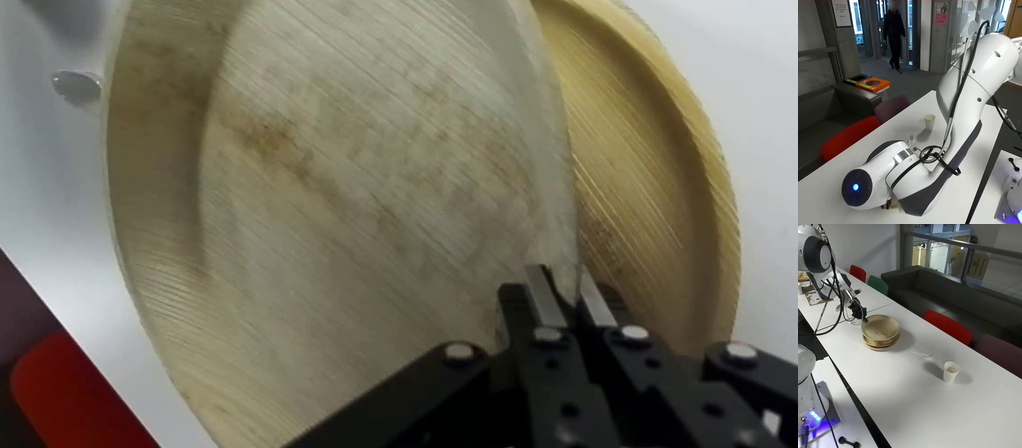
How far does the stacked wooden plates located at x=649, y=151 lie from the point of view of this shot?
A. 23 centimetres
B. 35 centimetres
=> A
Depth reading at the deep wooden plate located at x=369, y=151?
A. 23 centimetres
B. 40 centimetres
C. 70 centimetres
=> A
Could you tell me how far apart the deep wooden plate located at x=369, y=151 and the stacked wooden plates located at x=649, y=151 really are?
A. 4 centimetres
B. 3 centimetres
C. 11 centimetres
D. 7 centimetres
=> C
How far is it from point x=766, y=19 over to point x=186, y=5?
A. 22 centimetres
B. 44 centimetres
=> A
distance from point x=453, y=196 to point x=265, y=356?
A. 12 centimetres
B. 20 centimetres
=> A
Is the separation between point x=453, y=196 and the camera under 10 centimetres?
A. Yes
B. No
=> B
what is distance between point x=103, y=378 and point x=95, y=79
A. 118 centimetres
B. 34 centimetres
C. 18 centimetres
D. 63 centimetres
=> B
In this image, which is closer: point x=766, y=19 or point x=95, y=79?
A. point x=766, y=19
B. point x=95, y=79
=> A
